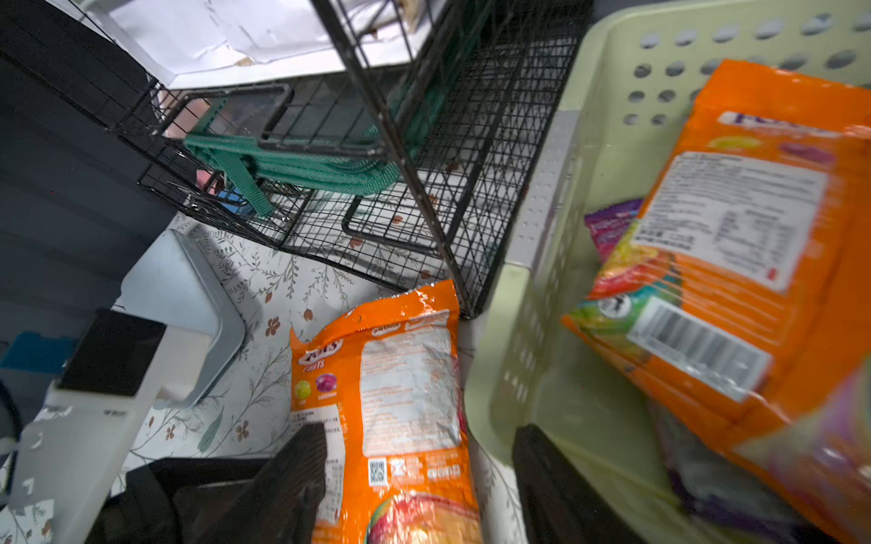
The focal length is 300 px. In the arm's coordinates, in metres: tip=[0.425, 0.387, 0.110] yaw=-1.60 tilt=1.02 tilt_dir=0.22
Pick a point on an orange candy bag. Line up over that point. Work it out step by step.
Orange candy bag: pixel (727, 307)
Spot straight below the gripper: (487, 444)
Offset right in the image ≈ 0.101 m
Offset up in the image ≈ 0.039 m
Image right, in the arm's axes = (cos(yaw), sin(yaw)) = (cos(-1.60), sin(-1.60)) = (-0.029, -1.000)
Image up, in the arm's axes = (-sin(yaw), cos(yaw)) = (1.000, -0.029)
Move = offset right × image right + offset up × image up = 0.101 × (-0.029, -1.000) + 0.039 × (1.000, -0.029) = (0.036, -0.102) m
Goal = tip + move = (0.425, 0.387) + (0.036, -0.102) = (0.461, 0.285) m
Length of the move = √(0.036² + (-0.102)²) = 0.108 m
Lined up before moving (within 0.02 m)? 0.108 ≥ 0.02, so no
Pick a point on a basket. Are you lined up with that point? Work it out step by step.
Basket: pixel (651, 53)
Spot straight below the gripper: (487, 444)
Offset right in the image ≈ 0.118 m
Offset up in the image ≈ 0.171 m
Image right, in the arm's axes = (cos(yaw), sin(yaw)) = (cos(-1.60), sin(-1.60)) = (-0.029, -1.000)
Image up, in the arm's axes = (-sin(yaw), cos(yaw)) = (1.000, -0.029)
Move = offset right × image right + offset up × image up = 0.118 × (-0.029, -1.000) + 0.171 × (1.000, -0.029) = (0.168, -0.123) m
Goal = tip + move = (0.425, 0.387) + (0.168, -0.123) = (0.593, 0.264) m
Length of the move = √(0.168² + (-0.123)²) = 0.208 m
Lined up (within 0.02 m)? 0.208 ≥ 0.02, so no
